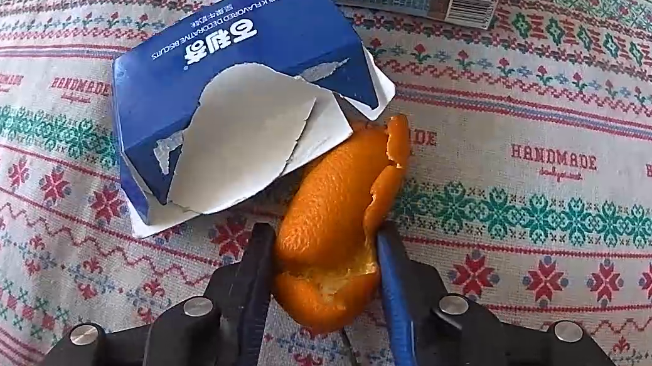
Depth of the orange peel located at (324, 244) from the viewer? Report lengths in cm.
10.7 cm
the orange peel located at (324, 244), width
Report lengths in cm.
2.8 cm
